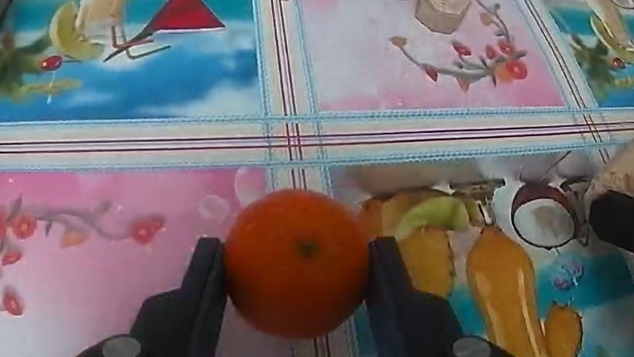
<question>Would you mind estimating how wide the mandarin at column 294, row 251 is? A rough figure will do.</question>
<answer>approximately 32 mm</answer>
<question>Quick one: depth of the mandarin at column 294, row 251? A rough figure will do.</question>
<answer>approximately 105 mm</answer>
